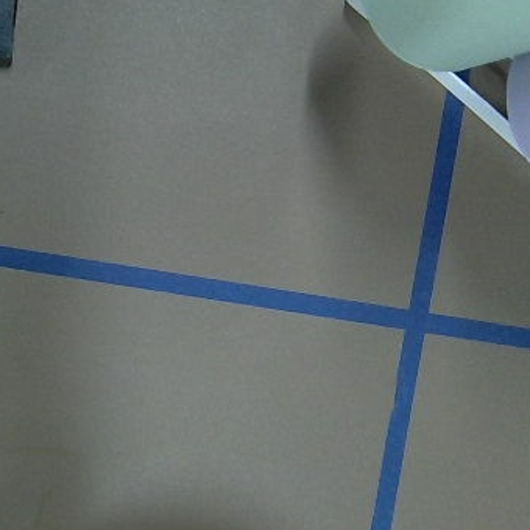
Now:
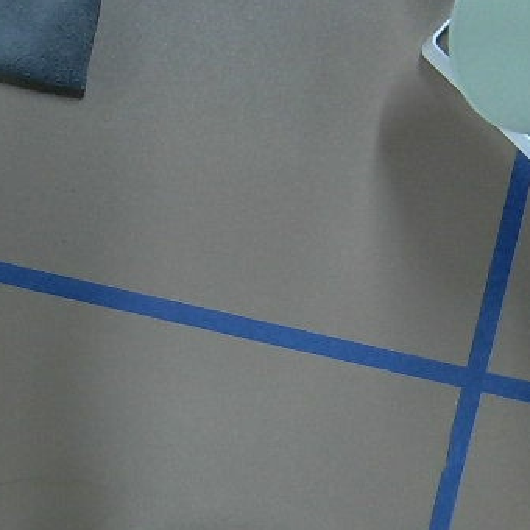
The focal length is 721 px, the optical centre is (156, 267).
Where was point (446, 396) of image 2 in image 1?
[390, 339]
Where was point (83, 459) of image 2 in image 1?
[37, 425]
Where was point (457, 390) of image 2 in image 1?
[401, 332]
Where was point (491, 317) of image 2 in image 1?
[430, 258]
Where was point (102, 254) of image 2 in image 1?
[41, 222]
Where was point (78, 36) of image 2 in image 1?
[0, 5]
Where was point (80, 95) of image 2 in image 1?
[7, 64]
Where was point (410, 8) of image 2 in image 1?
out of view
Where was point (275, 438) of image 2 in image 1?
[224, 392]
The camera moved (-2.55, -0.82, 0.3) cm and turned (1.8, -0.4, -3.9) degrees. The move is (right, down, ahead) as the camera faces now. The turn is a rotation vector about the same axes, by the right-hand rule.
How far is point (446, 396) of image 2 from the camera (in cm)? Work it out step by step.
Match in image 1: (390, 339)
Lens distortion: small
Without the rotation = (390, 339) rotated by (-1.8, 0.4, 3.9) degrees = (390, 378)
Parallax in x = 390 - 446 = -56 px
Pixels from centre = 390 - 156 = 234 px
Depth = (focal length · move right - pixels from centre · move ahead) / parallax = (721 · (-2.55) - 234 · 0.3) / (-56) = (-1838.55 - 70.2) / (-56) = -1908.75 / (-56) = 34.1 cm
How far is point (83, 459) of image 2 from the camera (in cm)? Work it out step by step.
Match in image 1: (37, 425)
Lens distortion: small
Without the rotation = (37, 425) rotated by (-1.8, 0.4, 3.9) degrees = (30, 440)
Parallax in x = 30 - 83 = -53 px
Pixels from centre = 30 - 156 = -126 px
Depth = (focal length · move right - pixels from centre · move ahead) / parallax = (721 · (-2.55) - (-126) · 0.3) / (-53) = (-1838.55 - (-37.8)) / (-53) = -1800.75 / (-53) = 34.0 cm
